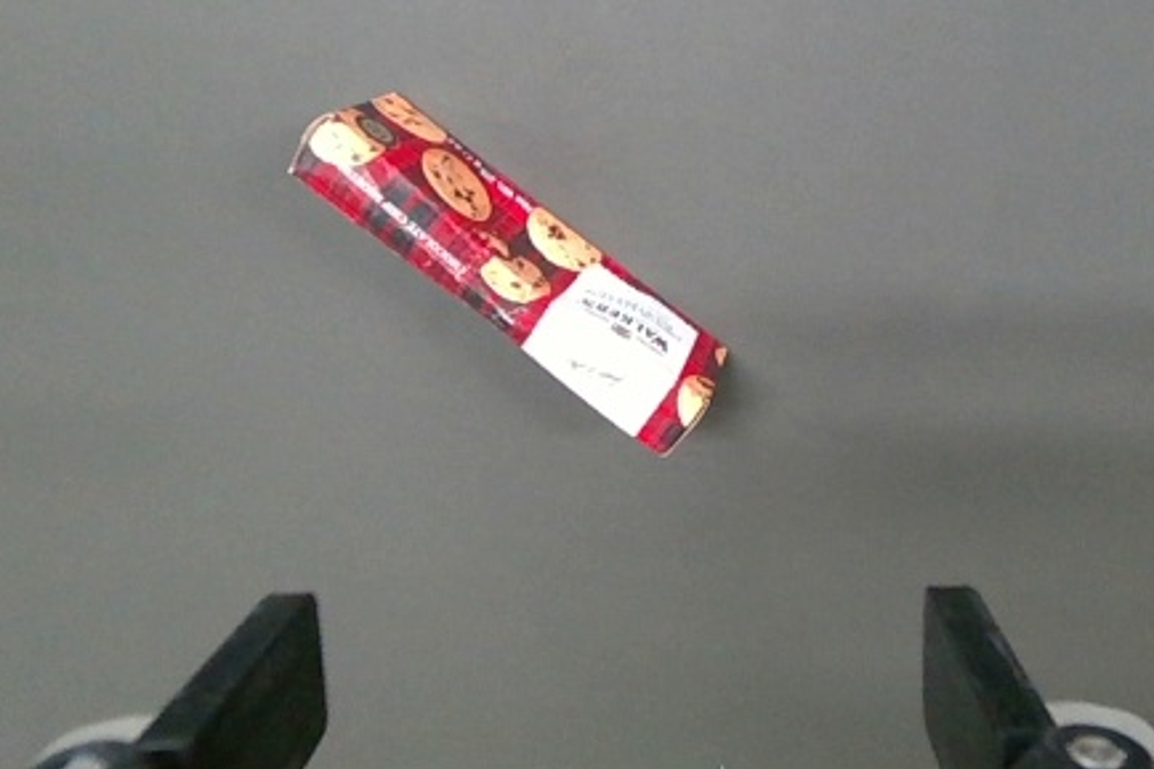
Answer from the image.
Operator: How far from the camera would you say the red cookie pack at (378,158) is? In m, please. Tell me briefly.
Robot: In camera coordinates, the red cookie pack at (378,158) has a depth of 0.504 m.
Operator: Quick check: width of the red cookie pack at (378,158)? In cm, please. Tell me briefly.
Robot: The estimated width of the red cookie pack at (378,158) is 6.5 cm.
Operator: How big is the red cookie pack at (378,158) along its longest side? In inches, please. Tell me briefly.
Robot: At its longest, the red cookie pack at (378,158) measures roughly 9.6 in.
